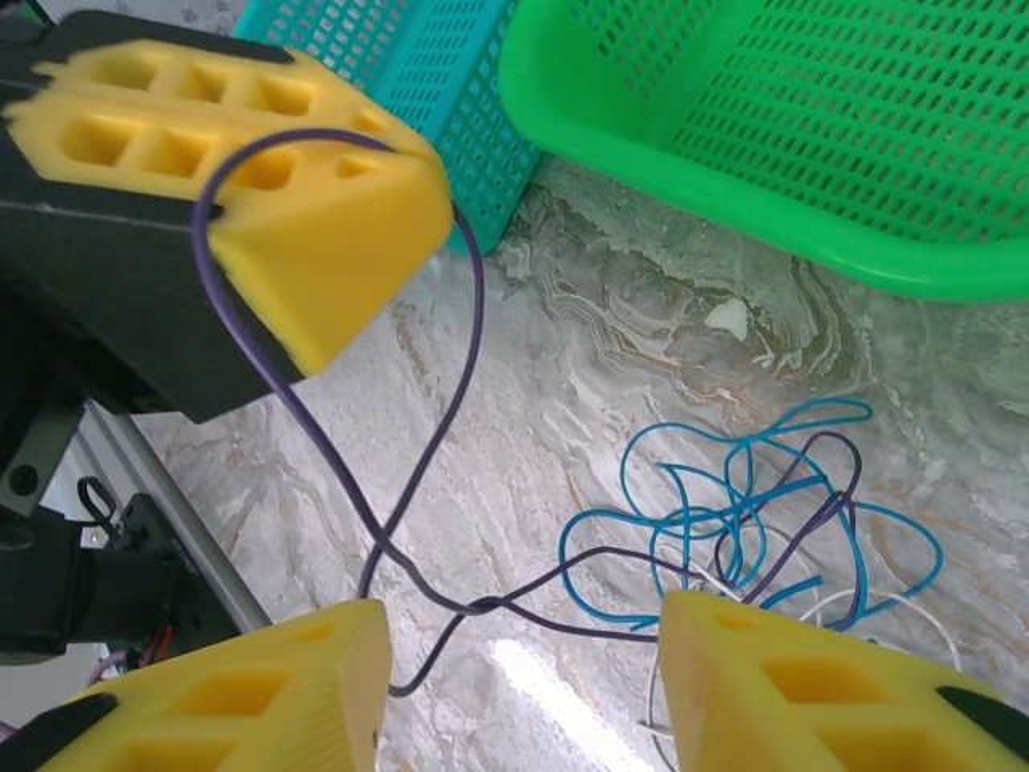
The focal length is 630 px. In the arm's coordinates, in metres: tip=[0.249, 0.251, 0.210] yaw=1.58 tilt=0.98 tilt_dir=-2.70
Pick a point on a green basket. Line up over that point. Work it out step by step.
Green basket: pixel (852, 132)
Spot straight below the gripper: (786, 640)
Error right in the image ≈ 0.069 m
Error up in the image ≈ 0.210 m
Image right, in the arm's axes = (cos(yaw), sin(yaw)) = (cos(1.58), sin(1.58)) = (-0.009, 1.000)
Image up, in the arm's axes = (-sin(yaw), cos(yaw)) = (-1.000, -0.009)
Move = error right · image right + error up · image up = 0.069 · (-0.009, 1.000) + 0.210 · (-1.000, -0.009) = (-0.211, 0.067) m
Goal = tip + move = (0.249, 0.251) + (-0.211, 0.067) = (0.038, 0.318) m
Length of the move = √((-0.211)² + 0.067²) = 0.221 m
Lined up already (within 0.02 m)? 0.221 ≥ 0.02, so no
